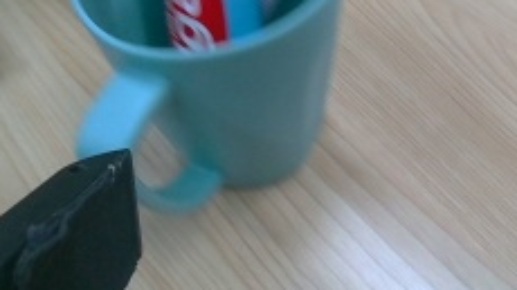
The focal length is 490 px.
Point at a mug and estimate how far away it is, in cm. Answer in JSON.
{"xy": [230, 100], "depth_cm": 15.5}
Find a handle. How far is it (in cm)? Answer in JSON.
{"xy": [133, 95], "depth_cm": 13.8}
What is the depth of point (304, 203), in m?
0.216
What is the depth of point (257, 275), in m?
0.201
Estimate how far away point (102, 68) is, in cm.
26.0
